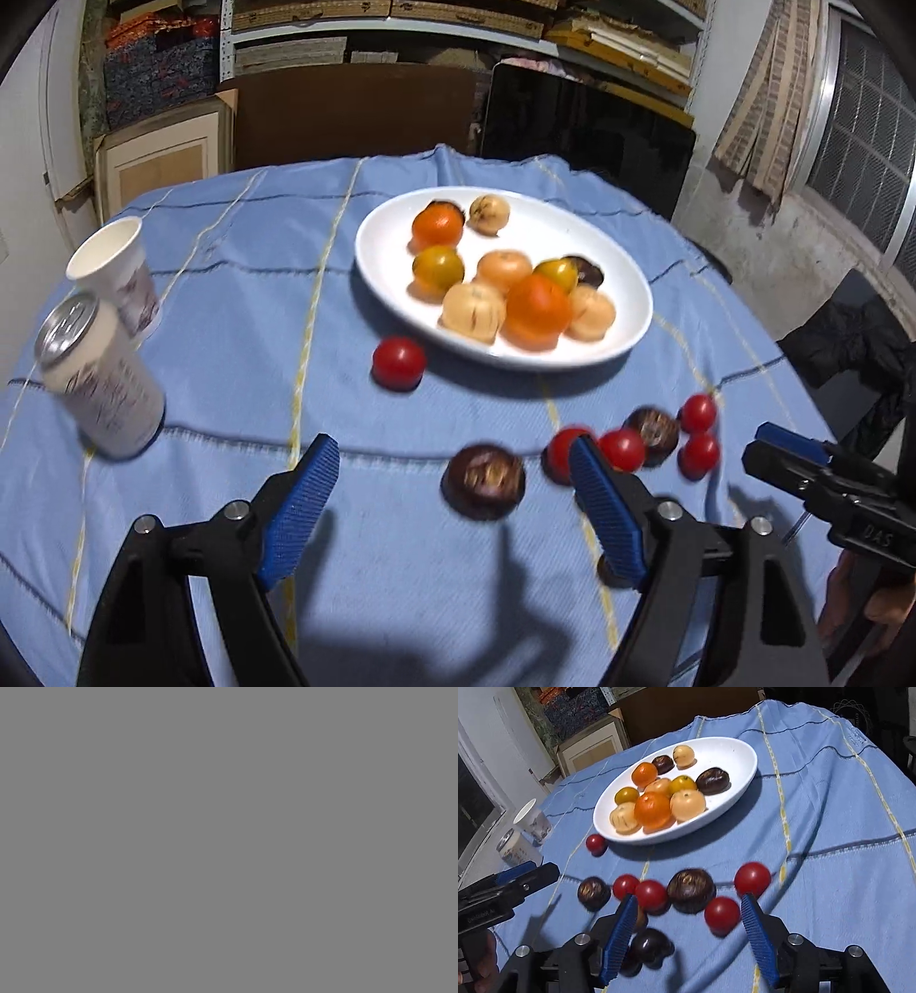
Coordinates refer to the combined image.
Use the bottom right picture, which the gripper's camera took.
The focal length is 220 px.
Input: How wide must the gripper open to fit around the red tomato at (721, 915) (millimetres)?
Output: around 28 mm
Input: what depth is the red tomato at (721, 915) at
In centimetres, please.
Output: around 15.2 cm
